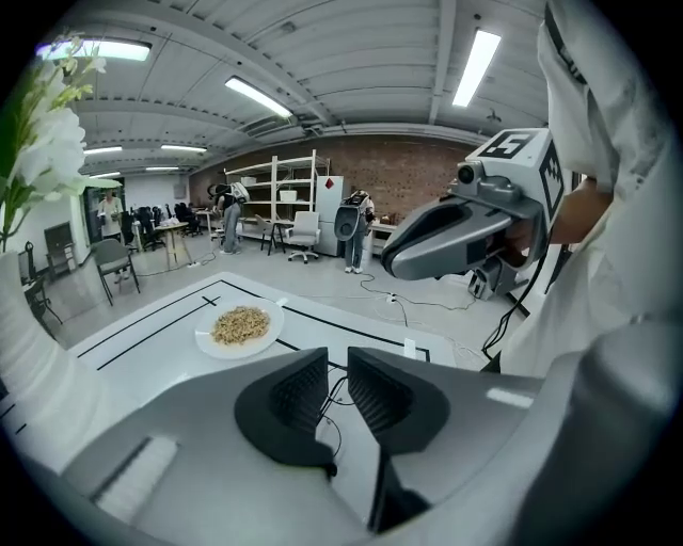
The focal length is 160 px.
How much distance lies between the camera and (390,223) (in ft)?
10.194

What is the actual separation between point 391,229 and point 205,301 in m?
2.969

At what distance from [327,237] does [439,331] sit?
2.463 metres

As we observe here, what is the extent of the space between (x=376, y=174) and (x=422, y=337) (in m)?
3.461

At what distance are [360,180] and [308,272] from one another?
2.225m

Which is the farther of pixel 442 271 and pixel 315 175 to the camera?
pixel 315 175

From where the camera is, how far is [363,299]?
6.245 feet

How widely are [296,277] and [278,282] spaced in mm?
279

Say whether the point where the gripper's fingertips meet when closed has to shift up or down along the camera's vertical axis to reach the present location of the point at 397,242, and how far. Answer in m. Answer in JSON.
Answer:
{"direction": "up", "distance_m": 0.075}

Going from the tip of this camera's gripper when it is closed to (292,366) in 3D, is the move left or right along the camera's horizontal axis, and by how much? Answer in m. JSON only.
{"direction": "left", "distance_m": 0.031}

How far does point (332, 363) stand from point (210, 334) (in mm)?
197

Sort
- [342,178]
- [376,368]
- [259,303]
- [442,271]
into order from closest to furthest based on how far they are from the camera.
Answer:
[376,368] → [442,271] → [259,303] → [342,178]

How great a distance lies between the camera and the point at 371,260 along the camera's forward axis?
3.222 m

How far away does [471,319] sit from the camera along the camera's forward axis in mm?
1551

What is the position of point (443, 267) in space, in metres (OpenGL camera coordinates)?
(0.077, 0.001, -0.102)

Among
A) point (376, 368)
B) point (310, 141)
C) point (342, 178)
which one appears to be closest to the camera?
point (376, 368)

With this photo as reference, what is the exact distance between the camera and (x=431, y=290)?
85.79 inches

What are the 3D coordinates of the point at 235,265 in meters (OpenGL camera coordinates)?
(-1.720, 0.066, -2.494)

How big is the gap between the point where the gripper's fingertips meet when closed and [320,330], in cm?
16.8

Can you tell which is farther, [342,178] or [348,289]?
[342,178]

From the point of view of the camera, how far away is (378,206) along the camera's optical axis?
316.0 centimetres

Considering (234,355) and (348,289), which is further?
(348,289)

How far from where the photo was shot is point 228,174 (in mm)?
3609

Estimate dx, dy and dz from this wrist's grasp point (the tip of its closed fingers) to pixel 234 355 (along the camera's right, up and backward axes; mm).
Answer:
(-147, -66, -73)

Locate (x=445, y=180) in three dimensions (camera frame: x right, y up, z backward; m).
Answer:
(2.123, 1.706, -2.508)

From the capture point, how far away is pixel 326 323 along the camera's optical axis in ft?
0.922

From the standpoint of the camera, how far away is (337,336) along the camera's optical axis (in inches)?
10.02
